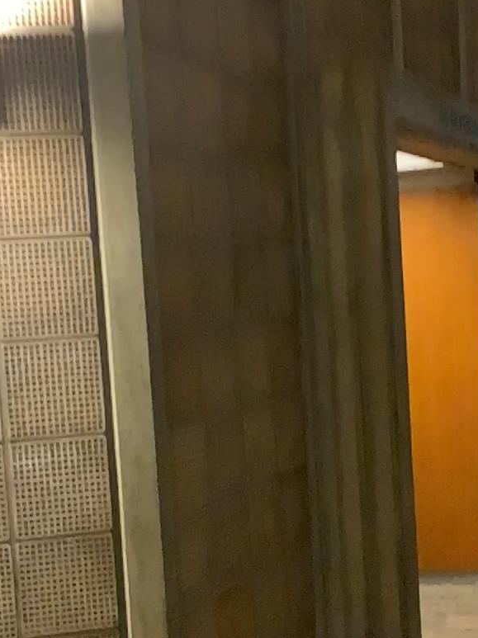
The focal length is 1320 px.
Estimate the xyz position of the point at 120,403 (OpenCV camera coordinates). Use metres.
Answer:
(-0.30, 0.21, 3.31)

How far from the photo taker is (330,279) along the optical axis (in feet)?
14.2

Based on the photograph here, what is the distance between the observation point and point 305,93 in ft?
14.7

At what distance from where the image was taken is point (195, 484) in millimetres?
3656

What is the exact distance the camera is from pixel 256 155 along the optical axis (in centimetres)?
419

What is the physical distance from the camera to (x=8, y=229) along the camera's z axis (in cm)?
330

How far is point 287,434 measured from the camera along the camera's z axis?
438 centimetres

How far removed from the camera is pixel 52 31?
3322mm

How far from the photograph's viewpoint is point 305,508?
439cm

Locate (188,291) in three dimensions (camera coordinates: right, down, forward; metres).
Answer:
(-0.14, -0.07, 3.66)

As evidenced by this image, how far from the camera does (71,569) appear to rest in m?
3.35
